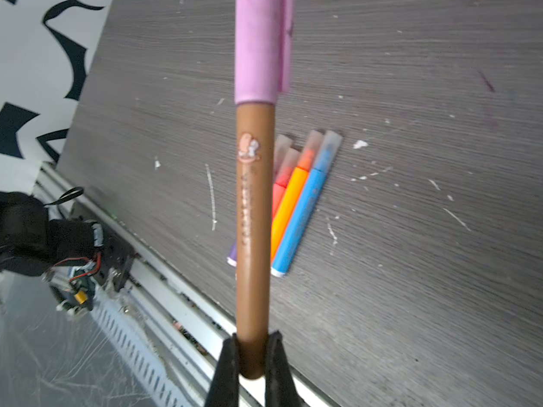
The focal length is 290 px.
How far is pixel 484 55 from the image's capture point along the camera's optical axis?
0.219 m

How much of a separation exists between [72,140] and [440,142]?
2.065 ft

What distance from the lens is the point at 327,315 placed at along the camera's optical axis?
253mm

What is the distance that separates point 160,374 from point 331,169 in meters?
0.287

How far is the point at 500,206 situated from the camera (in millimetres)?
204

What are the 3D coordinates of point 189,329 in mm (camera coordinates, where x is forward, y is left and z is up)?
(326, 93, -131)

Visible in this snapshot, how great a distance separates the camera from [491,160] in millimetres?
209

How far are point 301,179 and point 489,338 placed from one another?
16.6 centimetres

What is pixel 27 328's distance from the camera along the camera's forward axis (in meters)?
0.518

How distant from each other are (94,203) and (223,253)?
11.81 inches

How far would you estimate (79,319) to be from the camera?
1.424ft

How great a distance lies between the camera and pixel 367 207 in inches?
9.75

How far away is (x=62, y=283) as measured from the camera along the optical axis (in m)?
0.393

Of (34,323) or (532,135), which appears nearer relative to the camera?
(532,135)

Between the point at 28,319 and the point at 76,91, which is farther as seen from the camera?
the point at 76,91

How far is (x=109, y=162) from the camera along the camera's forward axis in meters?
0.469

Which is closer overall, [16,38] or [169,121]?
[169,121]

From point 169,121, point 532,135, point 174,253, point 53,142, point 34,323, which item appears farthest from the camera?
point 53,142

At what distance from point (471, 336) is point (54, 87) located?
30.52 inches

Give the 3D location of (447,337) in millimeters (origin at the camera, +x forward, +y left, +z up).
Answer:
(210, -119, -85)

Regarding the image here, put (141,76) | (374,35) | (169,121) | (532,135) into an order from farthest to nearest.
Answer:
(141,76)
(169,121)
(374,35)
(532,135)

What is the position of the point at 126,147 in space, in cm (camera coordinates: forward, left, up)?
(44.8, 23.5, 8.4)

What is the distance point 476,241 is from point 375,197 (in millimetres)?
71
